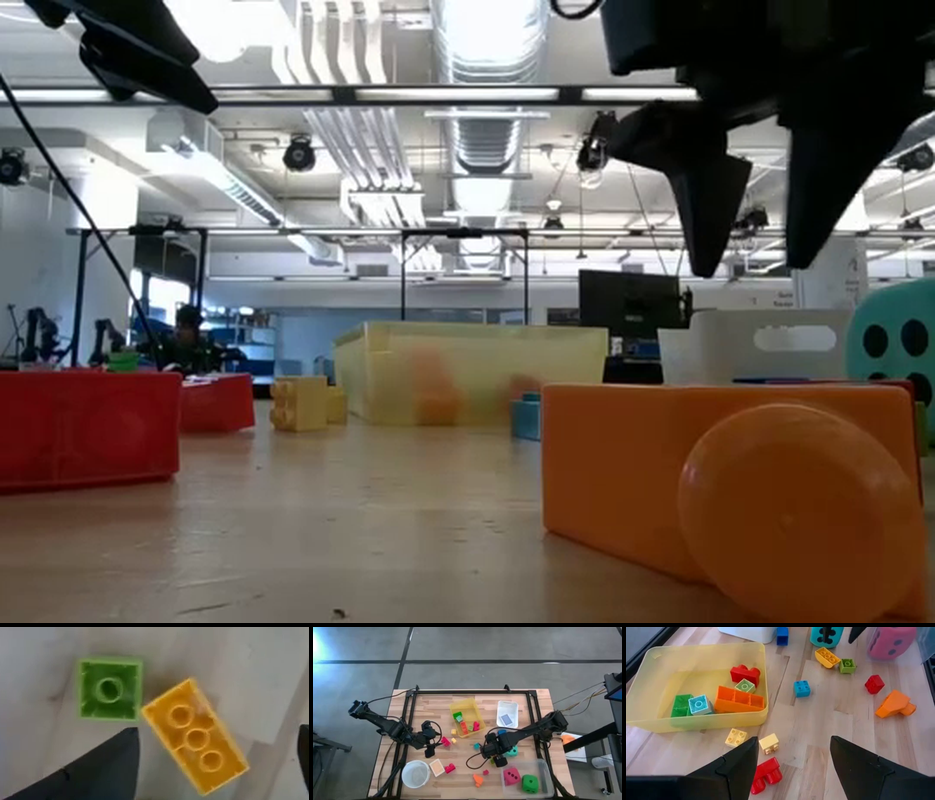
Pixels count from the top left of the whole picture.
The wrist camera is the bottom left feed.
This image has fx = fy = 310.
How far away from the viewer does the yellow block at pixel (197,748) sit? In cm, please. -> 16.9
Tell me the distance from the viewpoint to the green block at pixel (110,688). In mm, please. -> 164
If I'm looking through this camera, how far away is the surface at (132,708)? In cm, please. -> 16.5
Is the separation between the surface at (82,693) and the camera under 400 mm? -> yes
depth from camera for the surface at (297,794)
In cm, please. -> 20.5
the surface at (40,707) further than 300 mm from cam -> no
